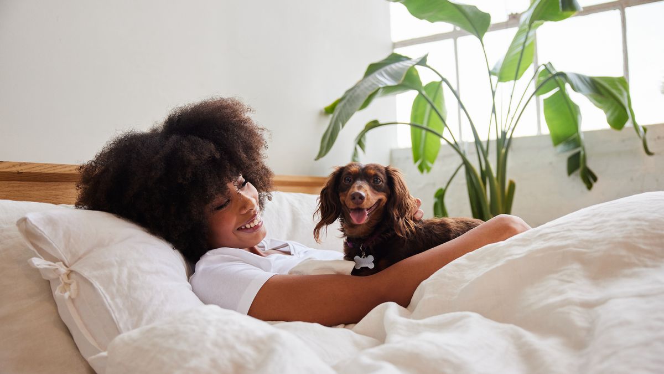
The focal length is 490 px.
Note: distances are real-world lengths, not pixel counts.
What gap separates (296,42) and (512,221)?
7.12 feet

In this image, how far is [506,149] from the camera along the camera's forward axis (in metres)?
3.02

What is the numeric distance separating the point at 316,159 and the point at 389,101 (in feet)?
5.82

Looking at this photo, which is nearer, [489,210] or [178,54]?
[178,54]

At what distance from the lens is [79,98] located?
1.71 m

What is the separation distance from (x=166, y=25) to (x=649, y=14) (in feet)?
10.6

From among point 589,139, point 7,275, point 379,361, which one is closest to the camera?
point 379,361

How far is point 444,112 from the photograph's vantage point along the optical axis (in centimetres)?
347

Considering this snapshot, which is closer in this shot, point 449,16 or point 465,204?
point 449,16

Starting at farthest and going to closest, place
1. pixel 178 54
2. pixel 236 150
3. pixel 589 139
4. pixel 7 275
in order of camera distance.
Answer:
pixel 589 139
pixel 178 54
pixel 236 150
pixel 7 275

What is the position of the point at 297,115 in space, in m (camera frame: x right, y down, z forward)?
(-0.22, -0.45, 3.03)

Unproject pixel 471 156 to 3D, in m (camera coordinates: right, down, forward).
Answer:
(1.08, -0.24, 3.75)

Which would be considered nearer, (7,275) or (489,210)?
(7,275)

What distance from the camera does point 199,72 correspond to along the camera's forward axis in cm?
227

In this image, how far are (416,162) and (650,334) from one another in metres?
3.06

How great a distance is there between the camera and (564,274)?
831 millimetres

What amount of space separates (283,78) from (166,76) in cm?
94

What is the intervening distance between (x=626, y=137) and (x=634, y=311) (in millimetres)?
3104

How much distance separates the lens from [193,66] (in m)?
2.24

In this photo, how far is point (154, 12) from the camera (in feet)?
6.66

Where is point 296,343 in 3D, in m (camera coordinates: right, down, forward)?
(-0.05, 0.20, 0.63)

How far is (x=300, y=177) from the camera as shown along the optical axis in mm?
2771

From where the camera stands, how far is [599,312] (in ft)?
2.26
